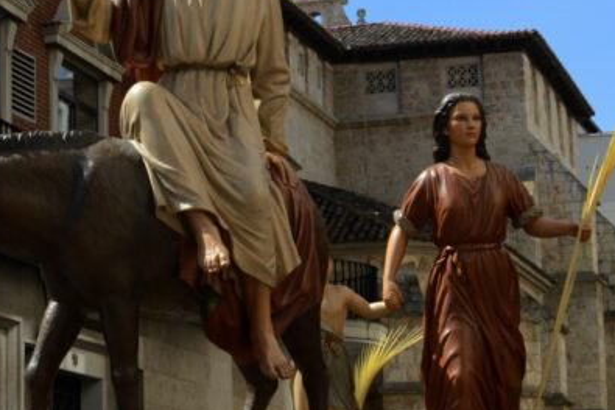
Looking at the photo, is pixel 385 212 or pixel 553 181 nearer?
pixel 385 212

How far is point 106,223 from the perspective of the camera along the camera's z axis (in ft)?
23.4

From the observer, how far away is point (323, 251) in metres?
8.06

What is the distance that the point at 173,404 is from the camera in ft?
89.3

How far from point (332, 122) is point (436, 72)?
3.19 metres

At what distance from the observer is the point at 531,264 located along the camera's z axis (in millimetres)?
50402

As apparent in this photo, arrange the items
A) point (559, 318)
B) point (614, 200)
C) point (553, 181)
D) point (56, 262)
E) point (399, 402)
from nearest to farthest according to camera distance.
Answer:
point (56, 262)
point (559, 318)
point (399, 402)
point (553, 181)
point (614, 200)

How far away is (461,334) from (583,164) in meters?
58.7

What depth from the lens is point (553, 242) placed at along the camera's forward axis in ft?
187

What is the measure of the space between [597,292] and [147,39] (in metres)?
52.0

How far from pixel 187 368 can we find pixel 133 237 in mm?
20871

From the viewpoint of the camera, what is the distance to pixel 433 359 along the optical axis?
31.8 ft

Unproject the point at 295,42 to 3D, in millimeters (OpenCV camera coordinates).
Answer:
(-308, -4016, 48962)

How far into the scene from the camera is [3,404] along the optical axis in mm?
23296

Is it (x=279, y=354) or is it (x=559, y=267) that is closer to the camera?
(x=279, y=354)

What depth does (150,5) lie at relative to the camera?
7.68 m

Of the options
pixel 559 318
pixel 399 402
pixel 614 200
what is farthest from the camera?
pixel 614 200

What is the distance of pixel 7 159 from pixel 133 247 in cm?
55

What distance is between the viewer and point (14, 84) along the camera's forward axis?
24.8 m

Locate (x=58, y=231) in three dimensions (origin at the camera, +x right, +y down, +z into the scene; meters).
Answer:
(-0.90, 0.10, 7.12)

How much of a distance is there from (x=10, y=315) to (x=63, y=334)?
16.4 meters

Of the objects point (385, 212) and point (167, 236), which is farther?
point (385, 212)

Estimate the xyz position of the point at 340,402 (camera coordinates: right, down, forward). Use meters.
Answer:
(0.19, 1.18, 11.85)
